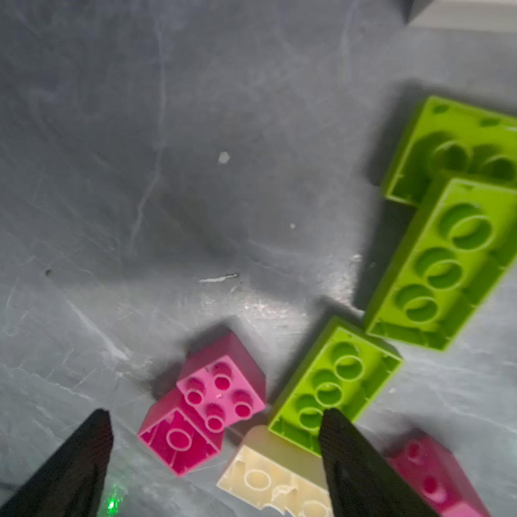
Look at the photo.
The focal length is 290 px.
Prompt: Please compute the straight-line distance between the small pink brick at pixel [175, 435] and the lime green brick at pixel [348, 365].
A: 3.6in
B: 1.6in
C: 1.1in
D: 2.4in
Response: A

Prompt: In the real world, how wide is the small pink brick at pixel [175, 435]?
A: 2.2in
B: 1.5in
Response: B

